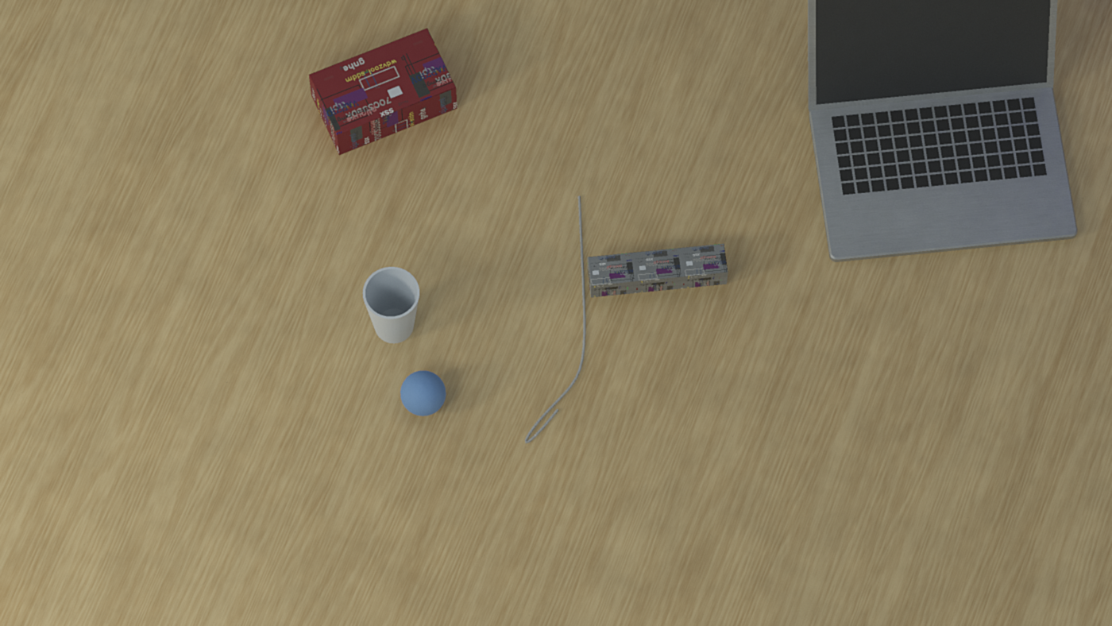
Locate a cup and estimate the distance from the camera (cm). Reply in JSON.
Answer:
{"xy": [391, 303], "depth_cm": 516.2}

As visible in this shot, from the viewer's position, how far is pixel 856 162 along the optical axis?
524.4cm

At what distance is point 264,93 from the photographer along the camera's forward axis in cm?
529.7

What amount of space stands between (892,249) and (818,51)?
0.884ft

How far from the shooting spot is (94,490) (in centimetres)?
508.3

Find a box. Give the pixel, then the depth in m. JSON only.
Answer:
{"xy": [657, 270], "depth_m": 5.157}

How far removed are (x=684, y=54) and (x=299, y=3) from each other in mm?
506

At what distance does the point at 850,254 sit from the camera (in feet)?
17.044

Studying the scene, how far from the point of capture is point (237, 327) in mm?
5169

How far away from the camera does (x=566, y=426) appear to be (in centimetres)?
511.7

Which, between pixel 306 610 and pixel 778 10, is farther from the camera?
pixel 778 10

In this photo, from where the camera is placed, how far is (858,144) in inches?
206.86

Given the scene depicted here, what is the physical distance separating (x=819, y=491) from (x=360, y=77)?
793 millimetres

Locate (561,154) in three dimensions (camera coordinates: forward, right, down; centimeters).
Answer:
(526.3, 0.7, -20.4)

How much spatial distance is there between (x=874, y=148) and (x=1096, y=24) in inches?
13.74

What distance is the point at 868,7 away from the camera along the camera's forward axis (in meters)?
5.169

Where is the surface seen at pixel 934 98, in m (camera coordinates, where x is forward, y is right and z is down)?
(5.280, 0.488, -0.277)

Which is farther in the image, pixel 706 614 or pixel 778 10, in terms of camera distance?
pixel 778 10
